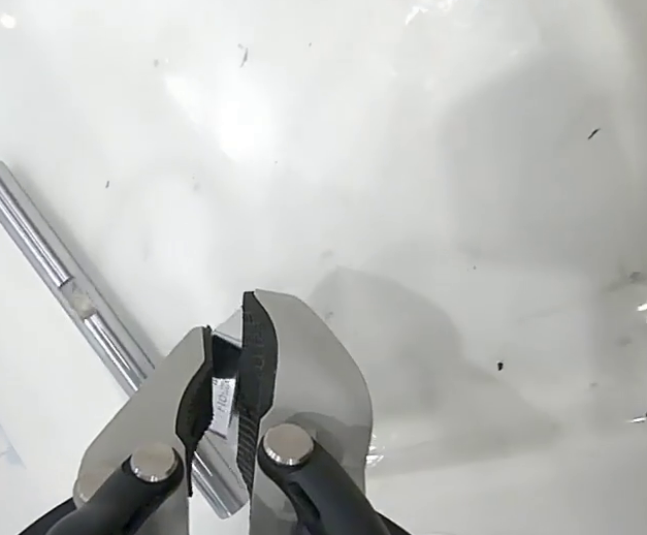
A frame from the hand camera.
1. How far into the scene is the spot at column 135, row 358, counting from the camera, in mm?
I'd say 167mm.
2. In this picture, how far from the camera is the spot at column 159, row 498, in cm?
Its depth is about 7.5cm.
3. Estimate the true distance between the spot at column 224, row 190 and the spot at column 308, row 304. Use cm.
My estimate is 3.7cm.
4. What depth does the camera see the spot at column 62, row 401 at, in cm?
20.4cm, roughly.
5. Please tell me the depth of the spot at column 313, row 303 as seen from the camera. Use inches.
Depth: 5.2in.
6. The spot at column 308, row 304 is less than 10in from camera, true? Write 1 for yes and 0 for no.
1
